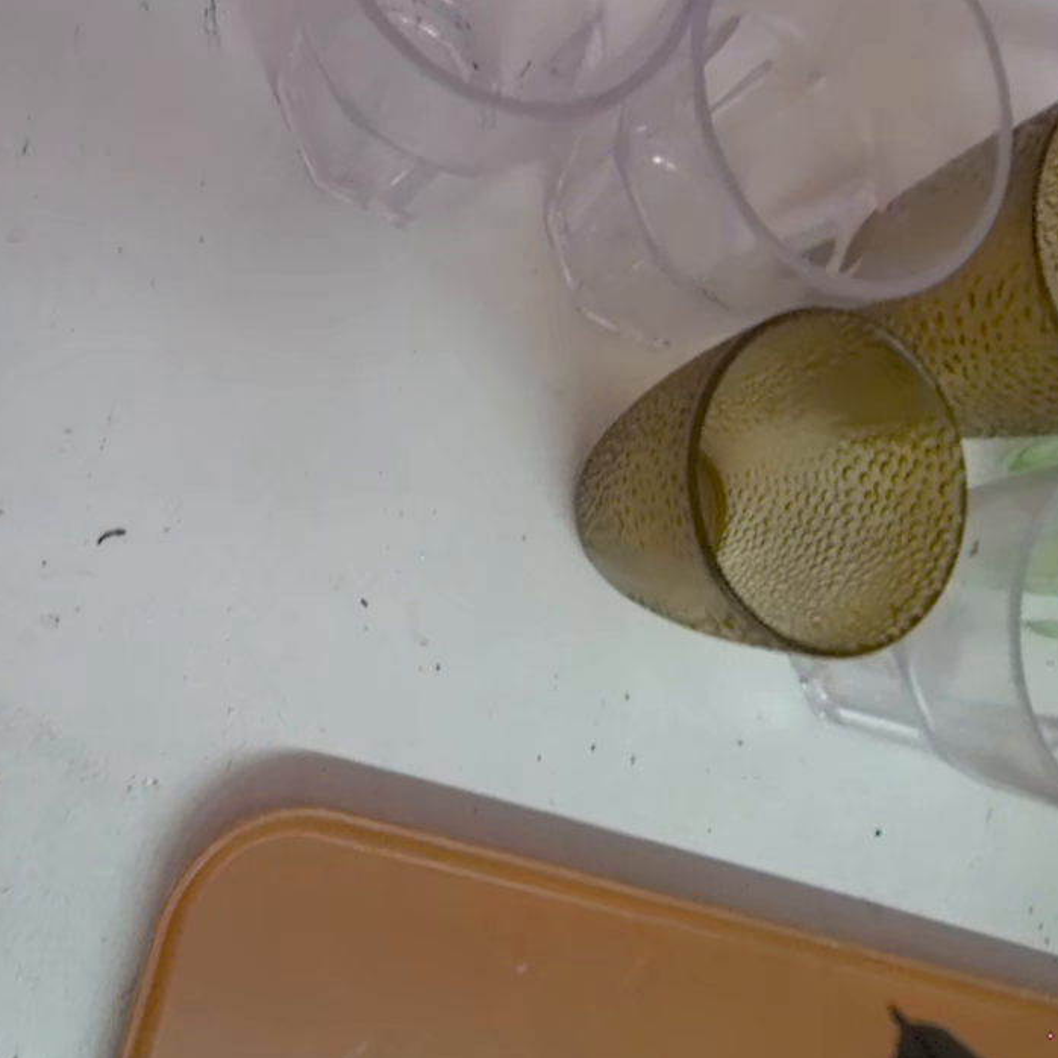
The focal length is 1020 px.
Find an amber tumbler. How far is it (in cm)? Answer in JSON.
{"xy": [826, 510], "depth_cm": 27.1}
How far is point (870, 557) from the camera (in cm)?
25.2
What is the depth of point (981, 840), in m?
0.328
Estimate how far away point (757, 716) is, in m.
0.308
